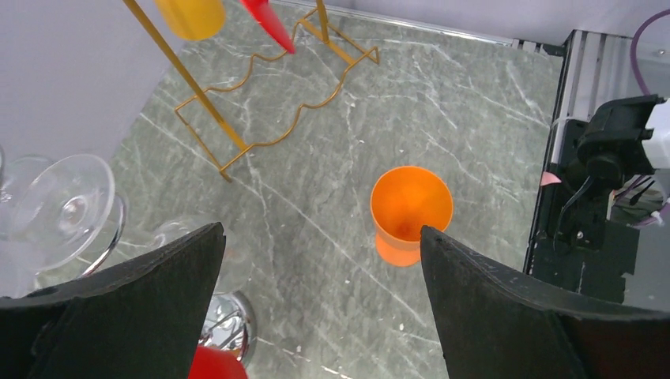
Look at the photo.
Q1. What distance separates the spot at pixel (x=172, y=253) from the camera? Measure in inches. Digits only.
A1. 4.2

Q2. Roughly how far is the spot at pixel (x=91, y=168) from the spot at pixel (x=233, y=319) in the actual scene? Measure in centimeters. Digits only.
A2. 34.3

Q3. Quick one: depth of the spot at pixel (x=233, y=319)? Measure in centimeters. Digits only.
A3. 48.3

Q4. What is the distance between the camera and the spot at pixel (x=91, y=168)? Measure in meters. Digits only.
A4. 0.202

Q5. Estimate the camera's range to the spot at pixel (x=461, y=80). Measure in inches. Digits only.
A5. 23.2

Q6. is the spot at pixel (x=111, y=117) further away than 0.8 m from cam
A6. nope

